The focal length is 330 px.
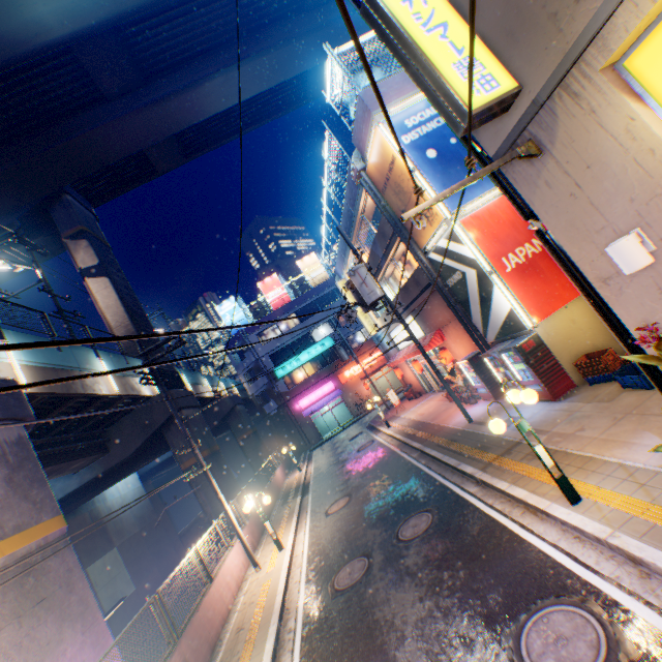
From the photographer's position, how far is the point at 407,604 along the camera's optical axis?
21.1ft

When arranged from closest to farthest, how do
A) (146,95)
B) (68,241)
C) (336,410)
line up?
(146,95) → (68,241) → (336,410)

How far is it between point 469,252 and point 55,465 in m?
19.6

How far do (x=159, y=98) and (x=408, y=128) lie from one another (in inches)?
662

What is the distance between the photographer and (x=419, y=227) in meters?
4.41

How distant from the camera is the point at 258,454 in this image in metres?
32.4

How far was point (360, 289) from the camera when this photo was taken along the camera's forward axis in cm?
1350

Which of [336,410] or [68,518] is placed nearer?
[68,518]

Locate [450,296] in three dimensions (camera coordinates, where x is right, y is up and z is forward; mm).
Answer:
(4949, 1435, 13711)

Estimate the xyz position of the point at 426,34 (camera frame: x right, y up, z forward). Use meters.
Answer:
(1.31, 4.06, 4.54)

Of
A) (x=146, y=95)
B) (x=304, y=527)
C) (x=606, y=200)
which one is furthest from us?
(x=146, y=95)

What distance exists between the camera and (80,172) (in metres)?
21.2

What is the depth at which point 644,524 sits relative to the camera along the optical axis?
478 cm

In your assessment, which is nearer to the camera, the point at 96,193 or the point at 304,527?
the point at 304,527

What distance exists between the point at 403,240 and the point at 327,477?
1437 cm

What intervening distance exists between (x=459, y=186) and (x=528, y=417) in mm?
8877

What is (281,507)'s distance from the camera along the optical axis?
18.8 metres

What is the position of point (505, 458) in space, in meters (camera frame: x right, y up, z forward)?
(4.70, -3.45, 8.93)

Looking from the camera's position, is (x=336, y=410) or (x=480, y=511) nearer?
(x=480, y=511)

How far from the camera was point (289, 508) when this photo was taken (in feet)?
57.7

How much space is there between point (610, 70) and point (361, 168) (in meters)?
11.9

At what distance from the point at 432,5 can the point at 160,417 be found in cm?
2067

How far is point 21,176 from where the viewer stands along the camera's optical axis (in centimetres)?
1948
